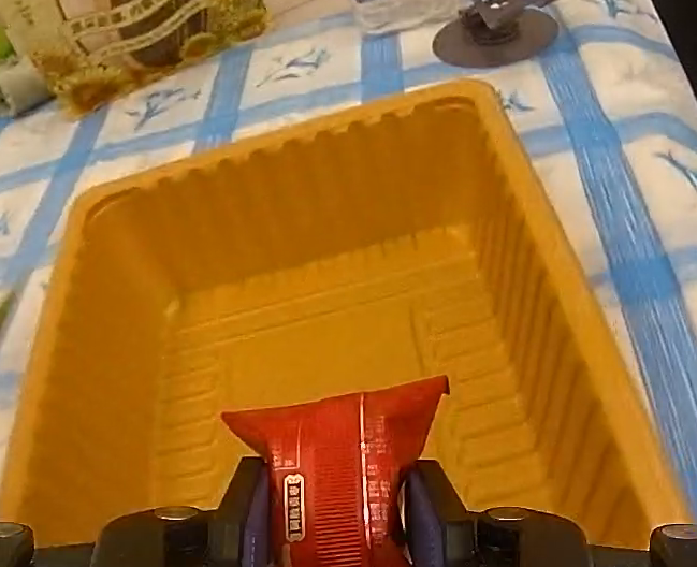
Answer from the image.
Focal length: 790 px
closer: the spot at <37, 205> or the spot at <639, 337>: spot at <639, 337>
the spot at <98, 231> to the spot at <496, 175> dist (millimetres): 197
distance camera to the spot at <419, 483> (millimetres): 126
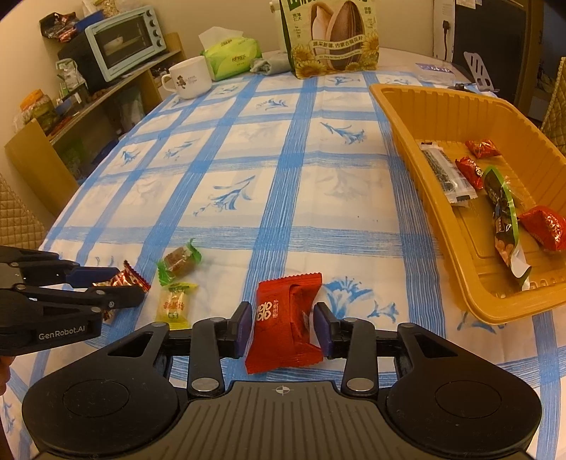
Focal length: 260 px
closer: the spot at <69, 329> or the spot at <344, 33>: spot at <69, 329>
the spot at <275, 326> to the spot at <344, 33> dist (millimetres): 539
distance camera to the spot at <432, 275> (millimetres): 178
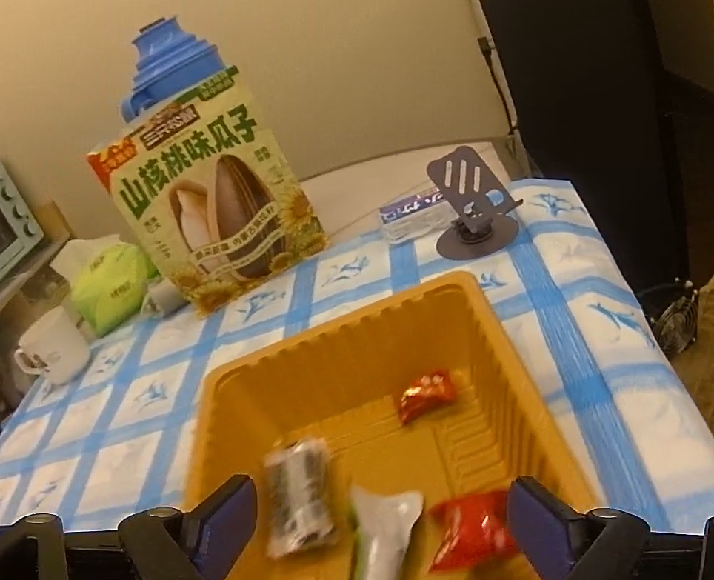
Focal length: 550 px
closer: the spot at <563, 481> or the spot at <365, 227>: spot at <563, 481>
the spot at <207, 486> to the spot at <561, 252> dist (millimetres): 361
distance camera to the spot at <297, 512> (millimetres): 326
